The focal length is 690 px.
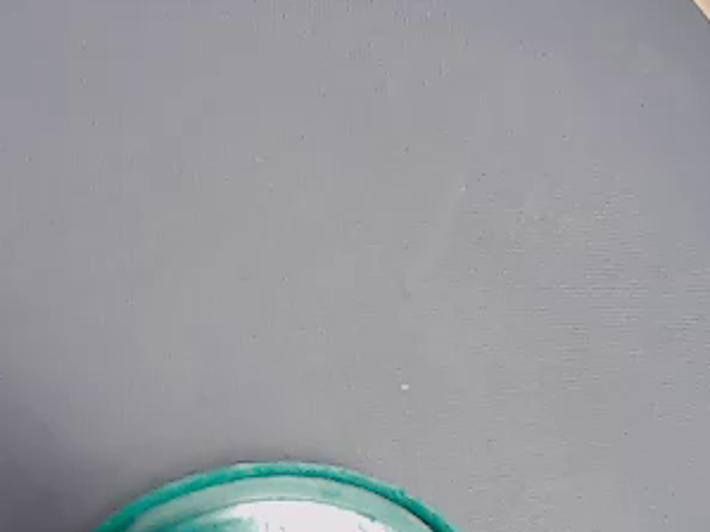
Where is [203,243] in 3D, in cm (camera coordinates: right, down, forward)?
(-2.5, -0.4, 10.9)

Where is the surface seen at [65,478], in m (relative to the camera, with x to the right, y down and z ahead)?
(-0.046, 0.033, 0.096)

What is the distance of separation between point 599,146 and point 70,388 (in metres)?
0.119

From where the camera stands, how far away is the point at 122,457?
0.099m

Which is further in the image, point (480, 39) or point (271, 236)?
point (480, 39)

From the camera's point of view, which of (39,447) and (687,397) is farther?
(687,397)

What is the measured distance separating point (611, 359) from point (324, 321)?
0.196ft

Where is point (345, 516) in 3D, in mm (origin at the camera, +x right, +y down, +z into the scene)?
(-1, 39, 101)

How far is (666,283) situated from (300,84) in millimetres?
89

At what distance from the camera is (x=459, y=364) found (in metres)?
0.114

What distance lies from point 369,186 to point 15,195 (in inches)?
2.43

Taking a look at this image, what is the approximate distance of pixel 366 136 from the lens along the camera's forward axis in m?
0.120

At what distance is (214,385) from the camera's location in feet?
0.342

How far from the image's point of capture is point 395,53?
126 mm

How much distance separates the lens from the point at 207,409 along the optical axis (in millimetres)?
103

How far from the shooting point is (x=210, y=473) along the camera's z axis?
0.319 feet

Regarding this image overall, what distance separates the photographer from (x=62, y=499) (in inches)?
3.75

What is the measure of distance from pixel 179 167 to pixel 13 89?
0.125ft

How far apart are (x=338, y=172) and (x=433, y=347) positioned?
0.112 ft

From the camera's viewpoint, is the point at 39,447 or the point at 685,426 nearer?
the point at 39,447

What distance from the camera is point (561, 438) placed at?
0.115 m
